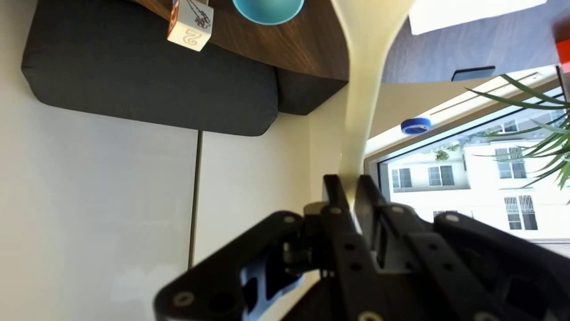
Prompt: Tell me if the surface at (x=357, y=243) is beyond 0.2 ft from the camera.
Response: Yes

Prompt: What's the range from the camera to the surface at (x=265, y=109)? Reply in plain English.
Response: From the lens, the surface at (x=265, y=109) is about 4.8 ft away.

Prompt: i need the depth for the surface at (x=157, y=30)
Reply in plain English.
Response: The depth of the surface at (x=157, y=30) is 4.1 ft.

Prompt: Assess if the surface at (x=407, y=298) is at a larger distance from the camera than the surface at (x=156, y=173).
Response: No

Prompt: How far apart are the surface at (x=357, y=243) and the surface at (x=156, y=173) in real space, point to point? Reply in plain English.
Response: The Euclidean distance from the surface at (x=357, y=243) to the surface at (x=156, y=173) measures 4.8 ft.

